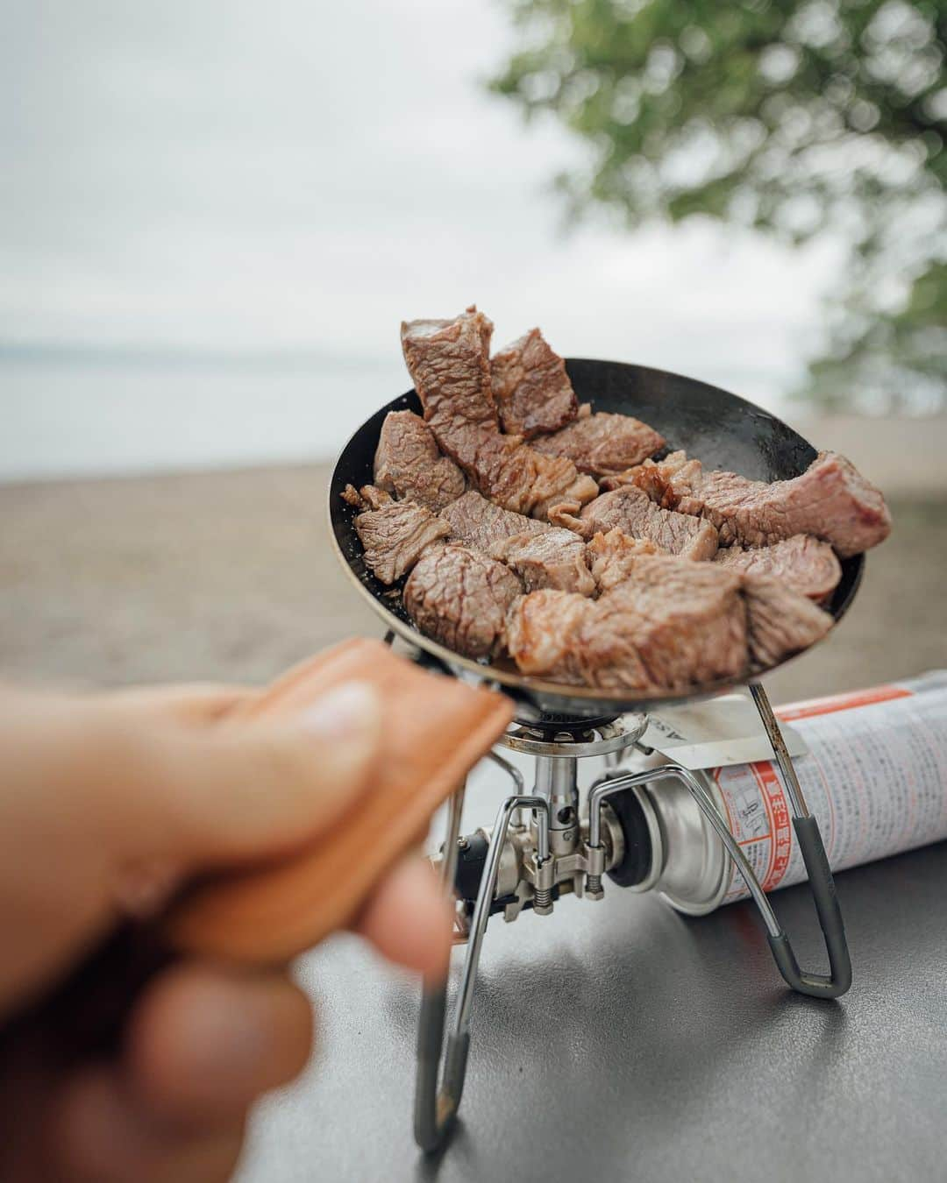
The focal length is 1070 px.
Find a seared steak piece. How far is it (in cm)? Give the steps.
Location: (775, 502)
Opposite edges: (626, 473), (889, 516)
Size in the image = sqrt((889 - 626)^2 + (516 - 473)^2) = 266 px
True size: about 8.4 cm
Depth = focal length * true size / size in the image = 1070 * 8.4 / 266 = 33.8 cm
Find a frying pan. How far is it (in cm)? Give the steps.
Location: (628, 395)
Opposite edges: (367, 598), (793, 433)
Size in the image = sqrt((793 - 367)^2 + (598 - 433)^2) = 457 px
True size: about 16.9 cm
Depth = focal length * true size / size in the image = 1070 * 16.9 / 457 = 39.6 cm
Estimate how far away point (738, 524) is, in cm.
34.9
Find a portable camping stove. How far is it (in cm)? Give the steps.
Location: (581, 864)
Opposite edges: (425, 988), (787, 757)
Size in the image = sqrt((787 - 425)^2 + (988 - 757)^2) = 429 px
True size: about 13.9 cm
Depth = focal length * true size / size in the image = 1070 * 13.9 / 429 = 34.7 cm
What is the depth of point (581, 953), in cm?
37.7
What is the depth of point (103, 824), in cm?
19.9
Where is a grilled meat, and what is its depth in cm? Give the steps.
Location: (462, 598)
Opposite edges: (419, 562), (504, 638)
Size in the image = sqrt((504 - 419)^2 + (638 - 562)^2) = 114 px
True size: about 3.4 cm
Depth = focal length * true size / size in the image = 1070 * 3.4 / 114 = 31.9 cm
